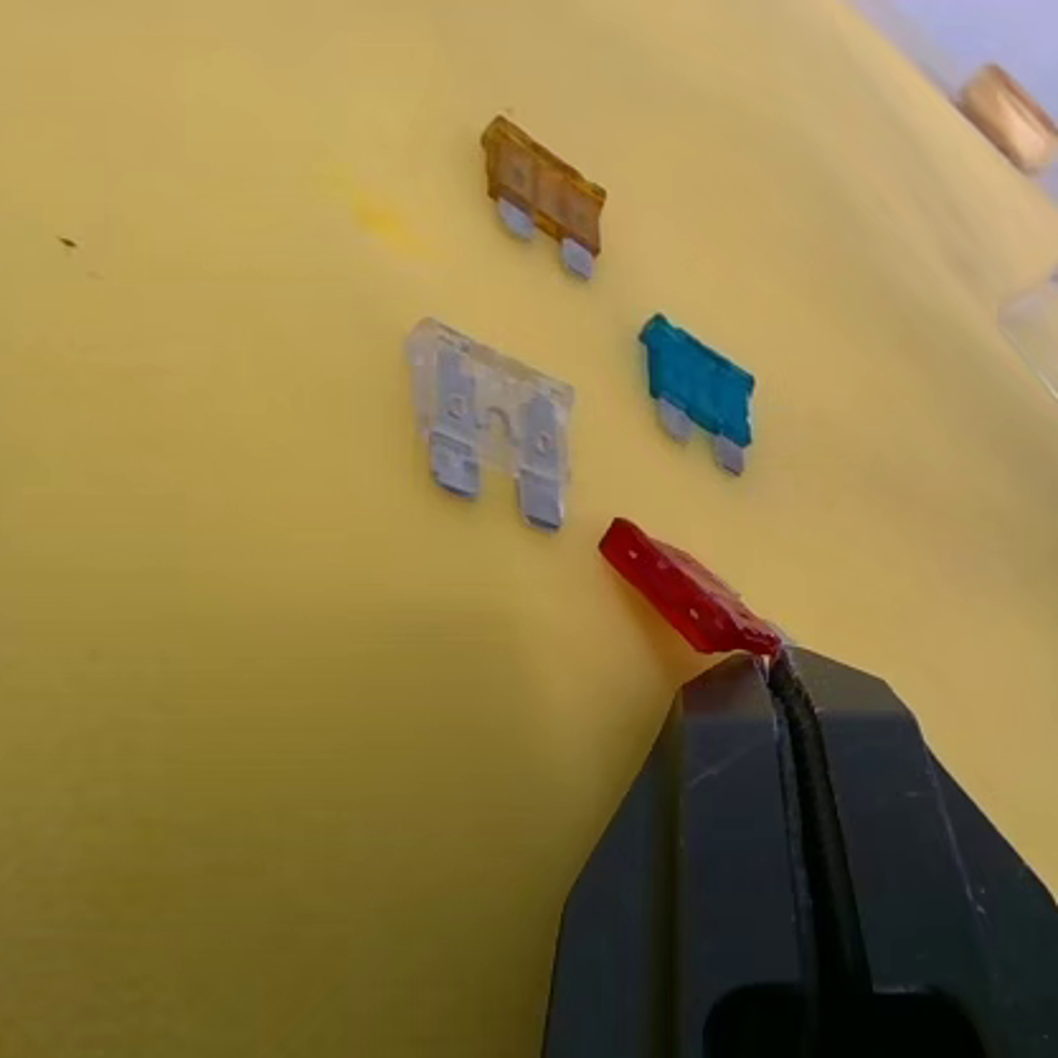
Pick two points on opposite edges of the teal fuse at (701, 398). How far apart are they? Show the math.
Actual span: about 2.1 cm
Edges: (644, 360), (752, 432)
Apparent span = sqrt((752 - 644)^2 + (432 - 360)^2) = 130 px
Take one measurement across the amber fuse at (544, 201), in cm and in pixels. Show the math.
Actual span: about 2.1 cm
Edges: (485, 157), (599, 242)
Apparent span = sqrt((599 - 485)^2 + (242 - 157)^2) = 142 px
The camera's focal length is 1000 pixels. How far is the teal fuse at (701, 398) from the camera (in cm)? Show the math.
Distance = focal length * actual span / apparent span = 1000 * 2.1 / 130 = 16.2 cm
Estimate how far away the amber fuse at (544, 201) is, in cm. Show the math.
Distance = focal length * actual span / apparent span = 1000 * 2.1 / 142 = 14.8 cm
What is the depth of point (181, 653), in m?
0.080
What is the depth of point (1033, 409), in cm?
32.1
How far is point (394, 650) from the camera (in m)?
0.092
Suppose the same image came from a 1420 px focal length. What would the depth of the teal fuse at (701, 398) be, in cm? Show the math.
Distance = focal length * actual span / apparent span = 1420 * 2.1 / 130 = 22.9 cm
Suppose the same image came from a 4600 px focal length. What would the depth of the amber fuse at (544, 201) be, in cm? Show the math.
Distance = focal length * actual span / apparent span = 4600 * 2.1 / 142 = 68.0 cm
